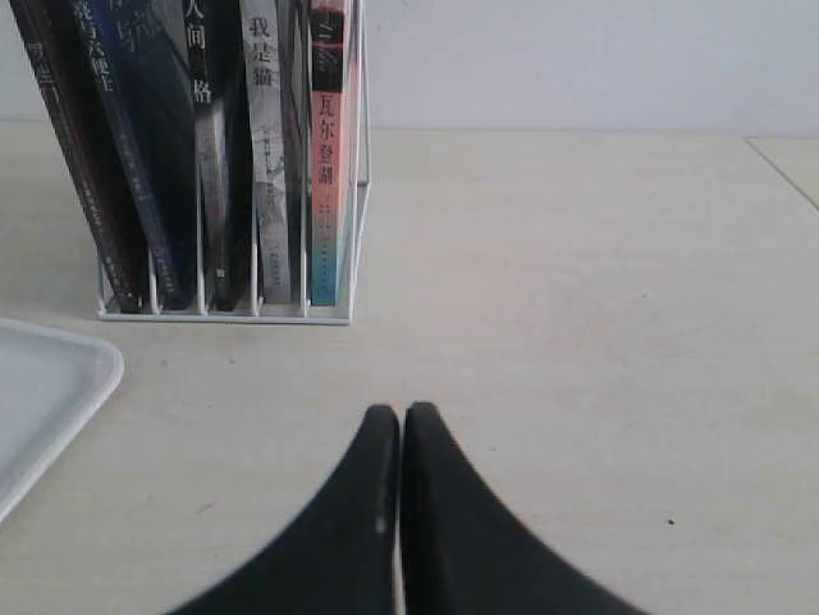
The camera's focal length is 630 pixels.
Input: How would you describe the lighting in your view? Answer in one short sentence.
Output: The lighting is soft and fairly even, without harsh shadows.
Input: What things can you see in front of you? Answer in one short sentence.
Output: I can see five books in a white wire rack, part of a pale tray, a light tabletop and my dark gripper fingers.
Input: Lateral shift needed to align the end effector with the blue book @ column 138, row 142?
Output: left 15 cm
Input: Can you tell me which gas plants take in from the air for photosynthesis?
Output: Carbon dioxide
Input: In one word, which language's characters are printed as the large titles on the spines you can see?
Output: Chinese
